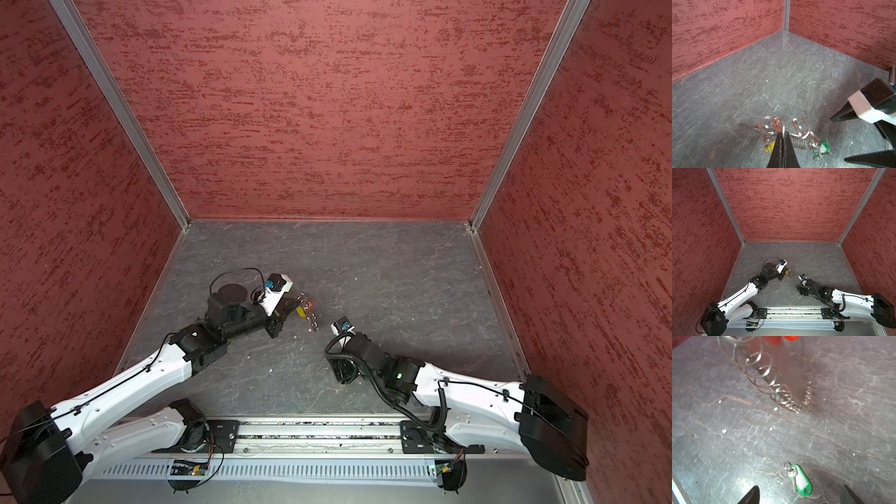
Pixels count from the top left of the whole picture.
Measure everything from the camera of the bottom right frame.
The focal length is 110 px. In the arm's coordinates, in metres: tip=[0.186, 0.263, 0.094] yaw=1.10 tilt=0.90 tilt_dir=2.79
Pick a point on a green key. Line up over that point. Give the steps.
Green key: pixel (801, 479)
Spot straight below the gripper: (805, 487)
Offset right in the image ≈ -0.005 m
Offset up in the image ≈ 0.011 m
Image right, in the arm's axes = (cos(yaw), sin(yaw)) = (cos(1.10), sin(1.10)) = (0.454, 0.891)
Image up, in the arm's axes = (-sin(yaw), cos(yaw)) = (-0.891, 0.454)
Move = offset right × image right + offset up × image up = -0.005 × (0.454, 0.891) + 0.011 × (-0.891, 0.454) = (-0.012, 0.001) m
Target = tip + move = (0.186, 0.263) + (-0.012, 0.001) = (0.174, 0.264) m
Length of the move = √((-0.012)² + 0.001²) = 0.012 m
Lined up before moving (within 0.02 m)? 0.012 < 0.02, so yes
